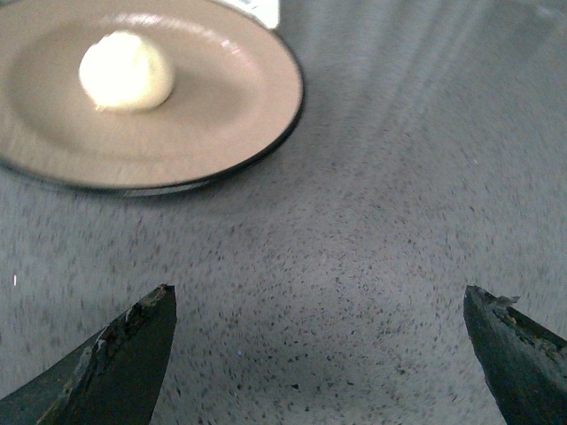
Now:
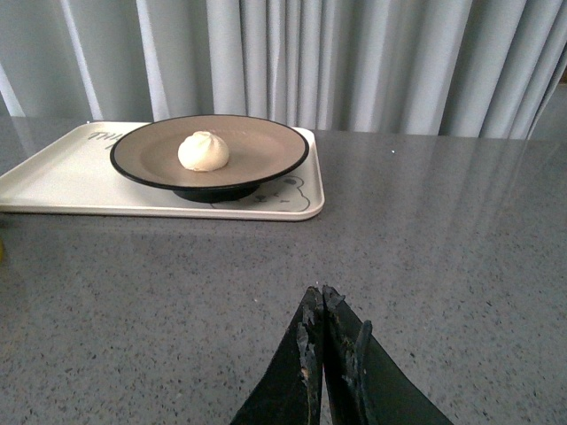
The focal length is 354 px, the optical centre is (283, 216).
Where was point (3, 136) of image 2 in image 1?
out of view
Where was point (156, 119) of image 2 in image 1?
out of view
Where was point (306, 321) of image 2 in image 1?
on the gripper
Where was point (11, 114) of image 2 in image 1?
out of view
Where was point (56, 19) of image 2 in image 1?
out of view
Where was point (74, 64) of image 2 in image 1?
out of view
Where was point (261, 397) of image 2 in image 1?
on the gripper
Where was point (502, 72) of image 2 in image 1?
out of view
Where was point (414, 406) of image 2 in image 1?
on the gripper
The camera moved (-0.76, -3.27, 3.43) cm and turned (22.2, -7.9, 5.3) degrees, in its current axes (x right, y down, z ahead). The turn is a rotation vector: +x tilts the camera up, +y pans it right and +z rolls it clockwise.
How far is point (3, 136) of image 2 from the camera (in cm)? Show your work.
Match in image 1: out of view, so can't triangulate
Depth ≈ 58.6 cm
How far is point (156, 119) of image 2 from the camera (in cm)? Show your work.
Match in image 1: out of view, so can't triangulate
Depth ≈ 63.3 cm
